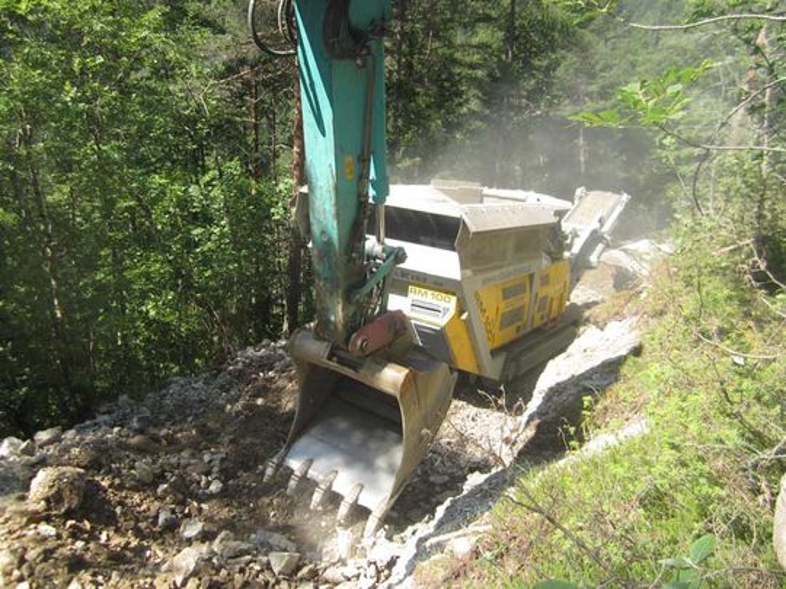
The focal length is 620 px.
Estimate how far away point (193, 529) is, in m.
4.203
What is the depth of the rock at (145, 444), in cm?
501.6
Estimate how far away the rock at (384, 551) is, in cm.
419.5
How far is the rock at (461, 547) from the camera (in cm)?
367.6
